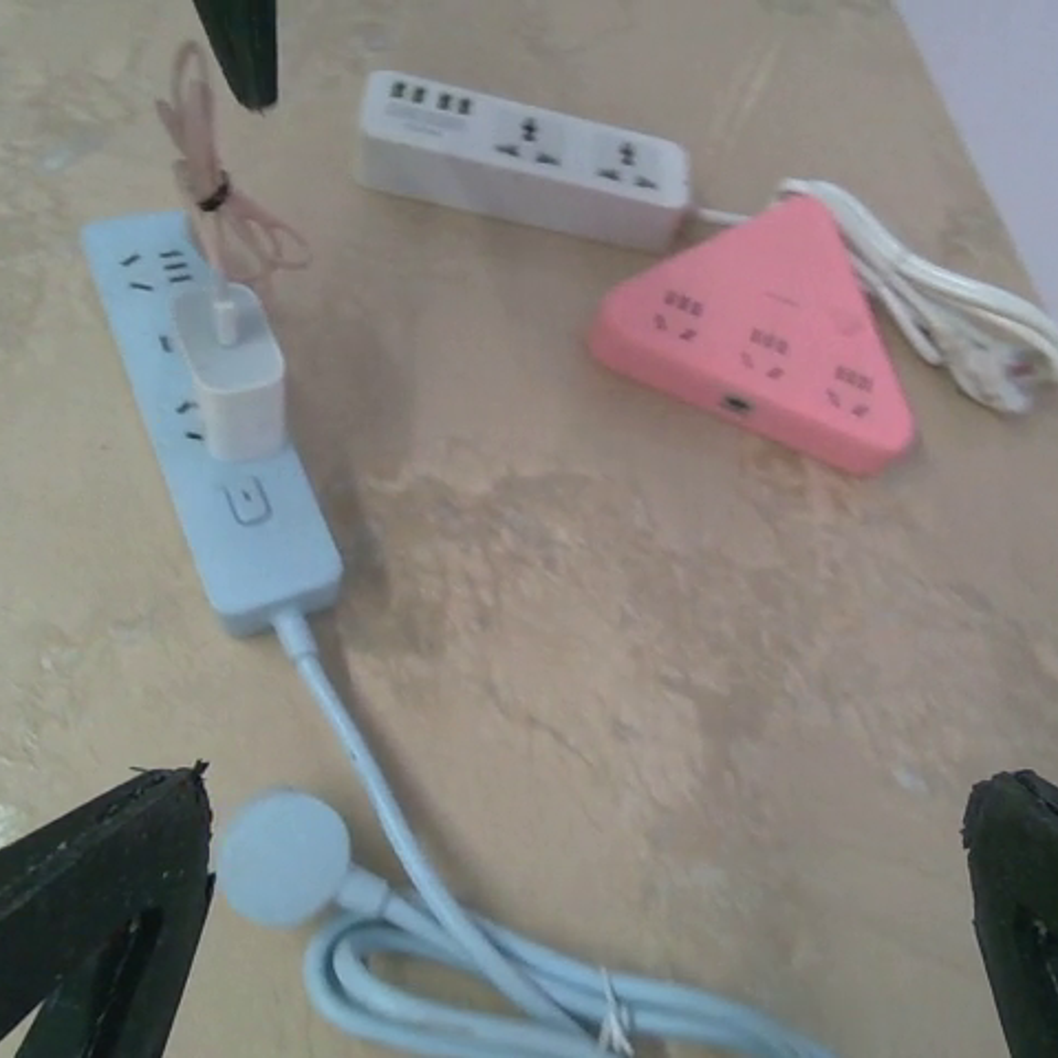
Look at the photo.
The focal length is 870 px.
(1) If the image were mistakenly rotated 180 degrees, which side of centre would the plug seen at 223,336 land on, left or right?
Solution: right
(2) Would the plug seen at 223,336 need a longer hook than the white power strip seen at 444,144 to pull it in to the camera?
Solution: no
(3) Which way, right or left, should the view swing so the shot moves off the socket seen at 748,325 and onto the white power strip seen at 444,144?
Solution: left
(4) If the plug seen at 223,336 were set centered on the white power strip seen at 444,144, would some of the white power strip seen at 444,144 still show around it when seen from above?
Solution: yes
(5) If this photo were cut into a left photo and a right photo, which one, right or left, would the socket seen at 748,325 mostly fit into?
Solution: right
(6) Suppose the plug seen at 223,336 slid a tiny bit left within the picture. Would its on-screen distance from the white power strip seen at 444,144 grow?
Solution: yes
